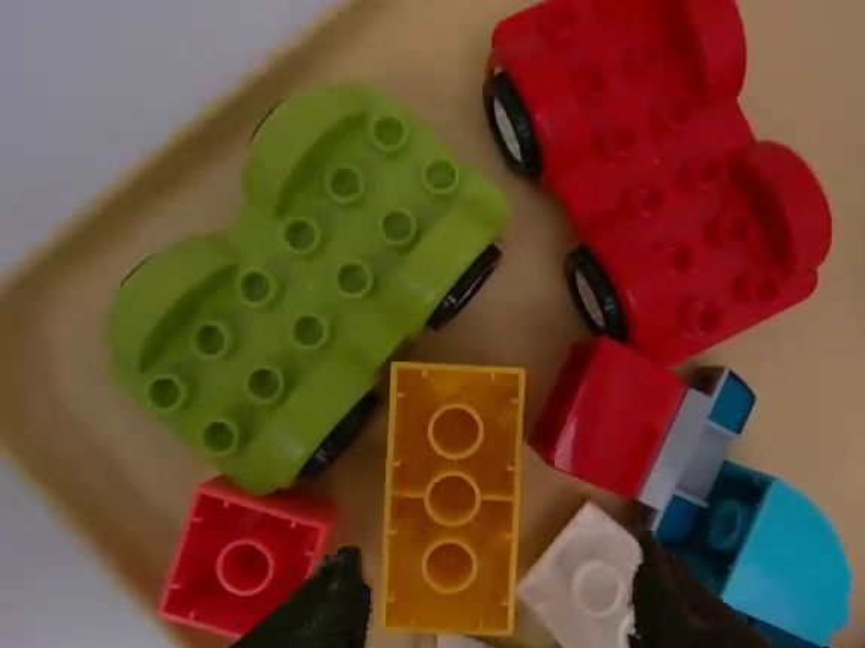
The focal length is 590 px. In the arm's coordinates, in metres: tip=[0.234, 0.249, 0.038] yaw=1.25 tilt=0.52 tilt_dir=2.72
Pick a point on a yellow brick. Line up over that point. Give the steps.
Yellow brick: pixel (454, 498)
Where the gripper would land: (486, 522)
Gap right in the image ≈ -0.007 m
Gap up in the image ≈ 0.006 m
Image right, in the arm's axes = (cos(yaw), sin(yaw)) = (cos(1.25), sin(1.25)) = (0.315, 0.949)
Image up, in the arm's axes = (-sin(yaw), cos(yaw)) = (-0.949, 0.315)
Move = gap right × image right + gap up × image up = -0.007 × (0.315, 0.949) + 0.006 × (-0.949, 0.315) = (-0.008, -0.005) m
Target = tip + move = (0.234, 0.249) + (-0.008, -0.005) = (0.226, 0.244) m
Length of the move = √((-0.008)² + (-0.005)²) = 0.009 m
Lined up before the move (within 0.02 m)? 0.009 < 0.02, so yes
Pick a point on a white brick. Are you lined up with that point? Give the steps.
White brick: pixel (591, 588)
Where the gripper would land: (486, 522)
Gap right in the image ≈ 0.027 m
Gap up in the image ≈ -0.017 m
Image right, in the arm's axes = (cos(yaw), sin(yaw)) = (cos(1.25), sin(1.25)) = (0.315, 0.949)
Image up, in the arm's axes = (-sin(yaw), cos(yaw)) = (-0.949, 0.315)
Move = gap right × image right + gap up × image up = 0.027 × (0.315, 0.949) + (-0.017) × (-0.949, 0.315) = (0.025, 0.020) m
Target = tip + move = (0.234, 0.249) + (0.025, 0.020) = (0.259, 0.269) m
Length of the move = √(0.025² + 0.020²) = 0.032 m
Lined up (within 0.02 m)? 0.032 ≥ 0.02, so no
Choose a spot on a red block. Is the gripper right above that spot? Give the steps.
Red block: pixel (612, 415)
Where the gripper would land: (486, 522)
Gap right in the image ≈ 0.030 m
Gap up in the image ≈ 0.026 m
Image right, in the arm's axes = (cos(yaw), sin(yaw)) = (cos(1.25), sin(1.25)) = (0.315, 0.949)
Image up, in the arm's axes = (-sin(yaw), cos(yaw)) = (-0.949, 0.315)
Move = gap right × image right + gap up × image up = 0.030 × (0.315, 0.949) + 0.026 × (-0.949, 0.315) = (-0.015, 0.037) m
Target = tip + move = (0.234, 0.249) + (-0.015, 0.037) = (0.219, 0.286) m
Length of the move = √((-0.015)² + 0.037²) = 0.040 m
Lined up (within 0.02 m)? 0.040 ≥ 0.02, so no
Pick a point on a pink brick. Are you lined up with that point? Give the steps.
Pink brick: pixel (246, 556)
Where the gripper would land: (486, 522)
Gap right in the image ≈ -0.058 m
Gap up in the image ≈ -0.009 m
Image right, in the arm's axes = (cos(yaw), sin(yaw)) = (cos(1.25), sin(1.25)) = (0.315, 0.949)
Image up, in the arm's axes = (-sin(yaw), cos(yaw)) = (-0.949, 0.315)
Move = gap right × image right + gap up × image up = -0.058 × (0.315, 0.949) + (-0.009) × (-0.949, 0.315) = (-0.010, -0.058) m
Target = tip + move = (0.234, 0.249) + (-0.010, -0.058) = (0.224, 0.191) m
Length of the move = √((-0.010)² + (-0.058)²) = 0.059 m
Lined up (within 0.02 m)? 0.059 ≥ 0.02, so no
